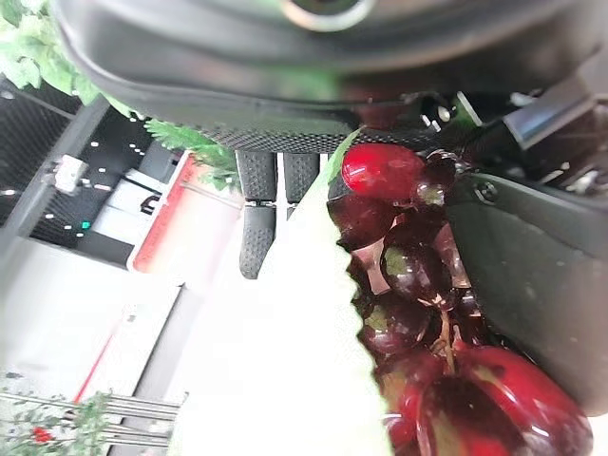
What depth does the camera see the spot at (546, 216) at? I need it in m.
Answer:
0.055 m
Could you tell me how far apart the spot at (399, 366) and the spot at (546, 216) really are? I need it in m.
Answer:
0.051 m
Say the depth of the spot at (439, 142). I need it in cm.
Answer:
7.0 cm
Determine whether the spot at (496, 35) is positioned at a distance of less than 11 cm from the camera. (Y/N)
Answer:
Y
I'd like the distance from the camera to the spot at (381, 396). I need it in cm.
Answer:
6.8 cm
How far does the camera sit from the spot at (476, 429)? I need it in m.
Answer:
0.065 m
